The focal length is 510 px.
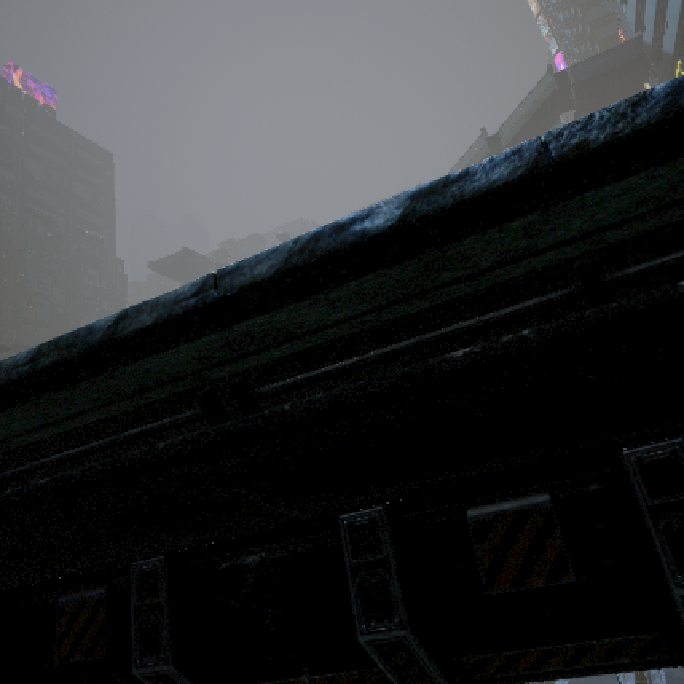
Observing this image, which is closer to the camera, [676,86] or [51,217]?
[676,86]

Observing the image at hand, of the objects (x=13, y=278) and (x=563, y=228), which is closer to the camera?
(x=563, y=228)

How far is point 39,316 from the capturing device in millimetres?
54101

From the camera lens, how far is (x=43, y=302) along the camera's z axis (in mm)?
54959

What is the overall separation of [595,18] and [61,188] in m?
65.1

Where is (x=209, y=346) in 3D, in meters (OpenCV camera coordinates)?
(-0.66, 0.00, 2.71)

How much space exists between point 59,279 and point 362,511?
64633 mm

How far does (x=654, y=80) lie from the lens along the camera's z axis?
38304 mm

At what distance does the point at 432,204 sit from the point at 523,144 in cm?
34

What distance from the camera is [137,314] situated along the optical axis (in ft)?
6.92

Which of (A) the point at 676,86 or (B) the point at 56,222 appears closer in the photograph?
(A) the point at 676,86

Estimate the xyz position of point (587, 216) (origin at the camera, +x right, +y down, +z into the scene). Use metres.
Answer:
(1.03, -0.54, 2.00)

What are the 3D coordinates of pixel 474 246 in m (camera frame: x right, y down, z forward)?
(0.56, -0.41, 2.07)

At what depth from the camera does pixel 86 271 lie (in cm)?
6052

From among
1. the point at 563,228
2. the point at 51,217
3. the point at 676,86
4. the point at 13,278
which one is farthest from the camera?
the point at 51,217

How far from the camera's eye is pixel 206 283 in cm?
197

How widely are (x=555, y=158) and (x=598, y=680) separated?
3559 cm

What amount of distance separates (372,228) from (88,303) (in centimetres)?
6426

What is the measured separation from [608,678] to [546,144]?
35.6 m

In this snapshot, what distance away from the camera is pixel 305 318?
2567mm

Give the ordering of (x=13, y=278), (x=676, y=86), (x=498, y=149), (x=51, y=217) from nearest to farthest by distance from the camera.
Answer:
(x=676, y=86)
(x=498, y=149)
(x=13, y=278)
(x=51, y=217)

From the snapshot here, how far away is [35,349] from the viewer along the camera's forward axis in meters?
2.35

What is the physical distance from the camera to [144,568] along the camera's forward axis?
10.1ft
